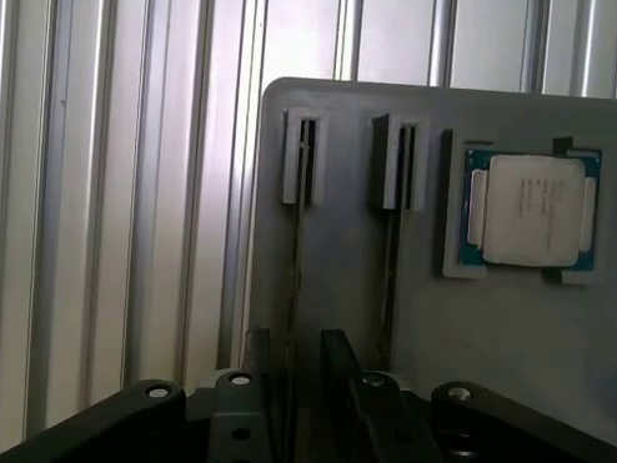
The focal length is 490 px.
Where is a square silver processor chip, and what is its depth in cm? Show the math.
Location: (532, 210)
Opposite edges: (530, 265), (540, 155)
Apparent size = √((540 − 530)² + (265 − 155)²) = 110 px
Real size ≈ 4.3 cm
Depth = focal length × real size ÷ apparent size = 490 × 4.3 ÷ 110 = 19.2 cm
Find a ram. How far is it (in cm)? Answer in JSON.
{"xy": [296, 263], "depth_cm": 19.6}
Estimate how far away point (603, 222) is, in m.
0.19
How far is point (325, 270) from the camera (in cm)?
19.9
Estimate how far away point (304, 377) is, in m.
0.20
